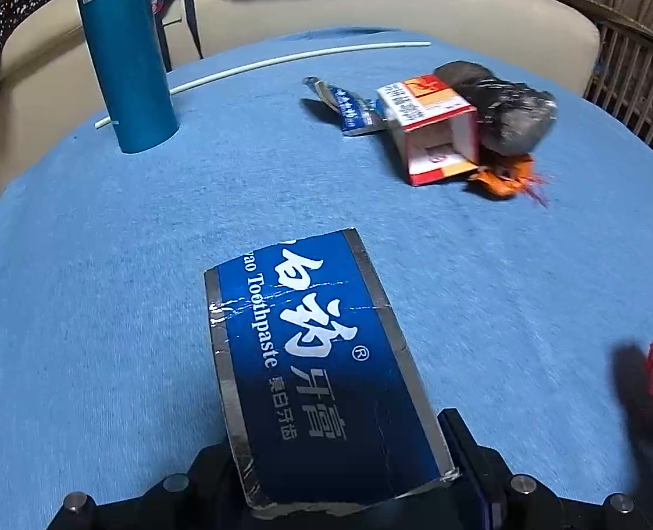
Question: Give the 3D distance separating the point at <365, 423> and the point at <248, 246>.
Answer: 5.4 in.

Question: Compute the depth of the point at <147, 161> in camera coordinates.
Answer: 11.0 in.

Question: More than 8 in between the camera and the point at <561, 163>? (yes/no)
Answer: Yes.

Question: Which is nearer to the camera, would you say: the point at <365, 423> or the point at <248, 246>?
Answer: The point at <365, 423>.

